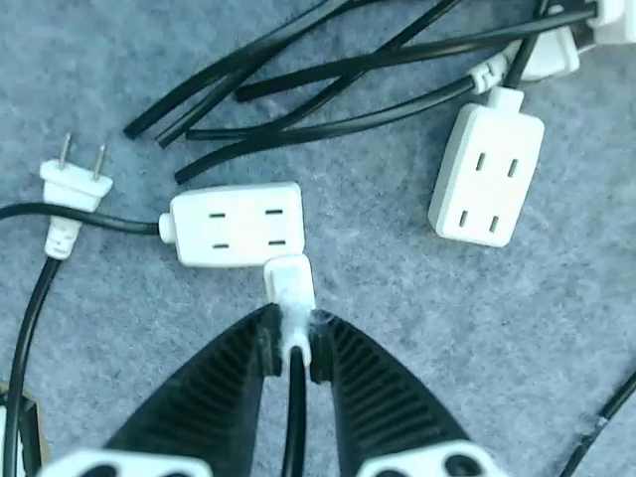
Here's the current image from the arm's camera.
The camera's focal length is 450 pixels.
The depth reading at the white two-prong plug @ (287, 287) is 13.7 cm.
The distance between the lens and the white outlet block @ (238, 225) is 17.0 cm.
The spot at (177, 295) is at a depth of 19.8 cm.
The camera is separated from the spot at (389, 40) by 17.4 cm.
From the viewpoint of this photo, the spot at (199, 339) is 20.3 cm away.
